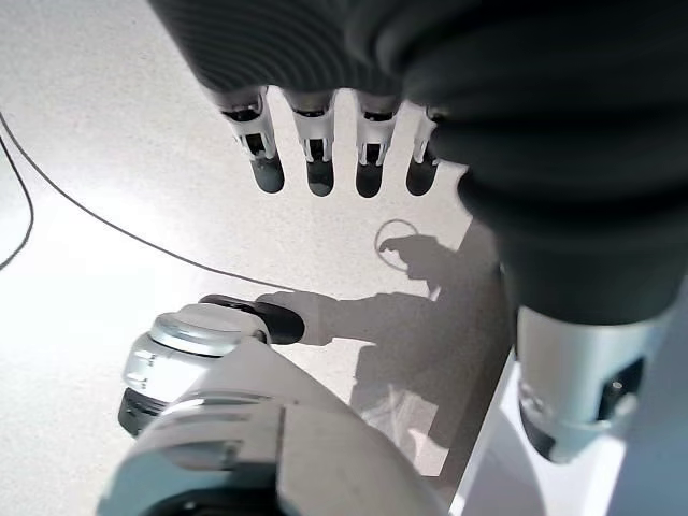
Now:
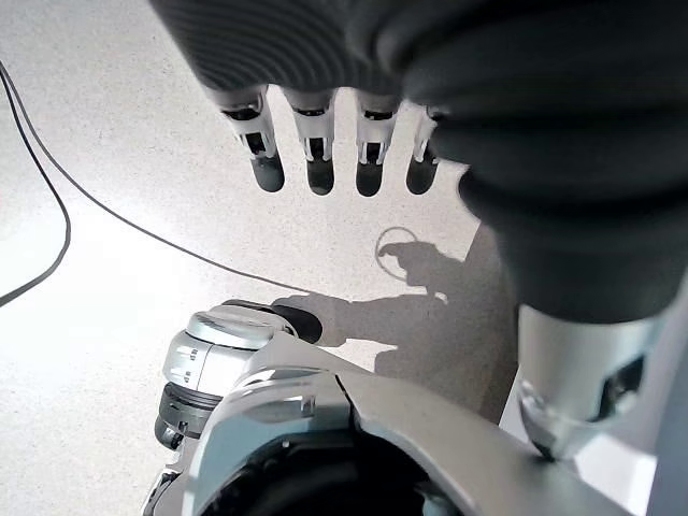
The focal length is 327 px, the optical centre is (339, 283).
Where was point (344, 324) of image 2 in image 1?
[328, 322]
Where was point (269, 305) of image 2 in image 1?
[251, 302]
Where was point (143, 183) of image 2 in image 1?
[120, 174]
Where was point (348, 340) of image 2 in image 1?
[334, 339]
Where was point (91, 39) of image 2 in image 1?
[68, 22]
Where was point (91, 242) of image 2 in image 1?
[66, 234]
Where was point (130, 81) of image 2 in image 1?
[107, 66]
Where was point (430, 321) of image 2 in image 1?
[417, 321]
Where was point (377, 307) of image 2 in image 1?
[364, 306]
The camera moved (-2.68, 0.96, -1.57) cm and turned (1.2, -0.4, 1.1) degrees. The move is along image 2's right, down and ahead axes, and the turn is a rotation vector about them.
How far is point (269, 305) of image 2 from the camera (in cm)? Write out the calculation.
Match in image 1: (251, 302)
Lens distortion: small
Corrected for the turn = (251, 302) rotated by (-1.2, 0.4, -1.1) degrees = (254, 311)
Disparity in x = 254 - 269 = -15 px
Pixels from centre = 254 - 339 = -85 px
Depth = (focal length · move right - pixels from centre · move ahead) / disparity = (327 · (-2.68) - (-85) · (-1.57)) / (-15) = (-876.36 - 133.45) / (-15) = -1009.81 / (-15) = 67.3 cm
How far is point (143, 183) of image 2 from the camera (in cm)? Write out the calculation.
Match in image 1: (120, 174)
Lens distortion: small
Corrected for the turn = (120, 174) rotated by (-1.2, 0.4, -1.1) degrees = (123, 186)
Disparity in x = 123 - 143 = -20 px
Pixels from centre = 123 - 339 = -216 px
Depth = (focal length · move right - pixels from centre · move ahead) / disparity = (327 · (-2.68) - (-216) · (-1.57)) / (-20) = (-876.36 - 339.12) / (-20) = -1215.48 / (-20) = 60.8 cm
